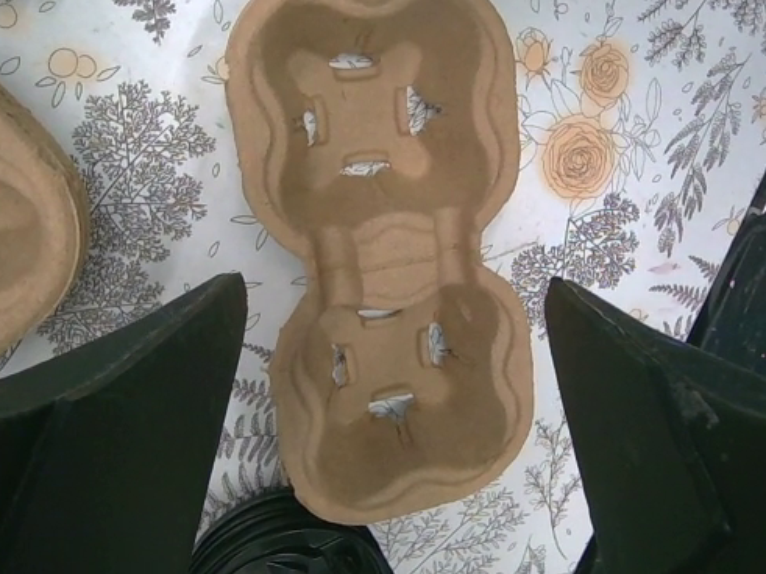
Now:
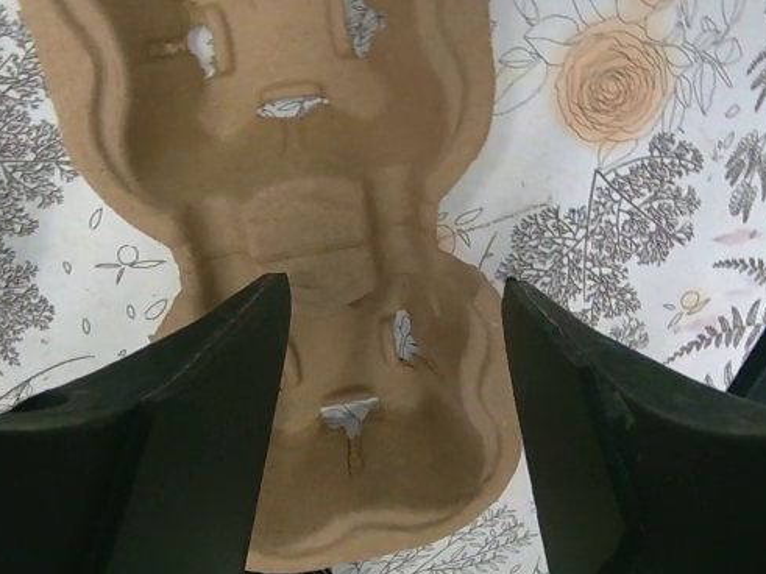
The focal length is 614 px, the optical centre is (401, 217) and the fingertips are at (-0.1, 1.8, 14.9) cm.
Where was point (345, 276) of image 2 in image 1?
[419, 282]
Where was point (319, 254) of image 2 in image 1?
[404, 266]
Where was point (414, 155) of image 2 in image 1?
[462, 200]
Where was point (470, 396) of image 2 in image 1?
[497, 375]
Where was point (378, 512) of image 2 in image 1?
[430, 471]
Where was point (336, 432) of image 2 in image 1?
[383, 419]
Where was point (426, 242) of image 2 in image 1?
[473, 259]
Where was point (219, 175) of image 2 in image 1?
[327, 212]
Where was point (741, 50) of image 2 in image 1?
[660, 137]
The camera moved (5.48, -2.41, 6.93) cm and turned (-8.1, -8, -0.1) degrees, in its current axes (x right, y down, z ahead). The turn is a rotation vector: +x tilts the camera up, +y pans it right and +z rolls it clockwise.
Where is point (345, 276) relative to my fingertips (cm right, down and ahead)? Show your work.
In image 1: (419, 282)
Lens distortion: small
With the camera's turn undone = (419, 282) rotated by (8.1, 8, 0.1) degrees = (506, 195)
Shift in x = 506 - 345 = 161 px
Pixels from centre = 506 - 401 = 105 px
Depth = (focal length * move right - pixels from centre * move ahead) / shift = (614 * 5.48 - 105 * 6.93) / 161 = (3364.72 - 727.65) / 161 = 2637.07 / 161 = 16.4 cm
Right of the camera = (x - centre x) * depth / focal length = (345 - 401) * 16.4 / 614 = -1.5 cm
Down from the camera = (y - centre y) * depth / focal length = (276 - 217) * 16.4 / 614 = 1.6 cm
Offset = (right, down, depth) - fingertips = (-1.5, 1.6, 16.4) - (-0.1, 1.8, 14.9) = (-1.4, -0.2, 1.5) cm
Between the fingers? maybe
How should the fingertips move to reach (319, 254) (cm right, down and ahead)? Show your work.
In image 1: (404, 266)
Lens distortion: small
With the camera's turn undone = (404, 266) rotated by (8.1, 8, 0.1) degrees = (490, 179)
Shift in x = 490 - 319 = 171 px
Pixels from centre = 490 - 401 = 89 px
Depth = (focal length * move right - pixels from centre * move ahead) / shift = (614 * 5.48 - 89 * 6.93) / 171 = (3364.72 - 616.77) / 171 = 2747.95 / 171 = 16.1 cm
Right of the camera = (x - centre x) * depth / focal length = (319 - 401) * 16.1 / 614 = -2.2 cm
Down from the camera = (y - centre y) * depth / focal length = (254 - 217) * 16.1 / 614 = 1.0 cm
Offset = (right, down, depth) - fingertips = (-2.2, 1.0, 16.1) - (-0.1, 1.8, 14.9) = (-2.1, -0.8, 1.2) cm
Between the fingers? maybe
